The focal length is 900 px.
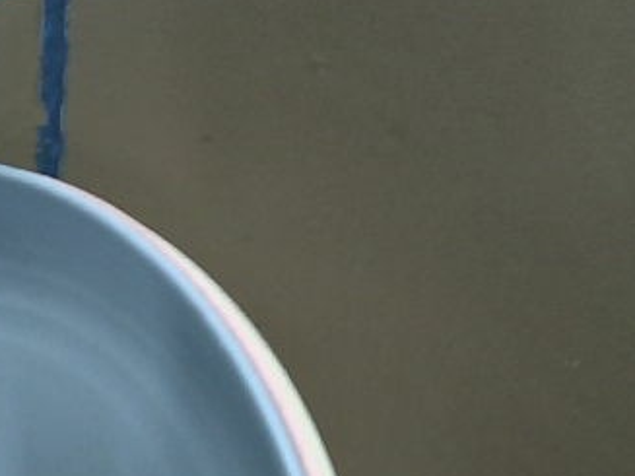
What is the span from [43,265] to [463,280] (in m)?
0.100

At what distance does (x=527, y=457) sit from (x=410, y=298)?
0.044 m

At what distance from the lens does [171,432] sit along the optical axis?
20.3 cm

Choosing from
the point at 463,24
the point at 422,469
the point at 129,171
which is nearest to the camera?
the point at 422,469

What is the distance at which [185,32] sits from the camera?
24.6cm

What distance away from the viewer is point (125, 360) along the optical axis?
0.210m

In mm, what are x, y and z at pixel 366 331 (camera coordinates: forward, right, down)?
(213, 11, 22)

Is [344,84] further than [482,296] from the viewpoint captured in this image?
Yes

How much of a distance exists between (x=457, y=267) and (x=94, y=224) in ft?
0.274

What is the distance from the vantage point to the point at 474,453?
0.200 m

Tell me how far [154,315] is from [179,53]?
3.21 inches

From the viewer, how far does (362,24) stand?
230 millimetres

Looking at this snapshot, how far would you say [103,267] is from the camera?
0.670ft

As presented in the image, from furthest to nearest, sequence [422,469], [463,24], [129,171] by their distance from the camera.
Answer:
[129,171]
[463,24]
[422,469]

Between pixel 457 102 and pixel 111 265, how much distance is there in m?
0.090

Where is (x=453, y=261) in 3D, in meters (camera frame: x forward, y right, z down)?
(0.211, 0.031, 0.006)

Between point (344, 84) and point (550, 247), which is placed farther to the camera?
point (344, 84)

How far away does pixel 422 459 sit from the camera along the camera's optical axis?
202 mm

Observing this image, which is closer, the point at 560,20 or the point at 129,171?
the point at 560,20

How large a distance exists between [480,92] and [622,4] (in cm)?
3.5

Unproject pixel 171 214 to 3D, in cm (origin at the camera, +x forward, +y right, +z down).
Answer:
(23.7, -3.9, -0.6)

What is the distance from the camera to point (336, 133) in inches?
8.92

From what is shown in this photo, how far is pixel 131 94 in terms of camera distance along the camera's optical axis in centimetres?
24.8
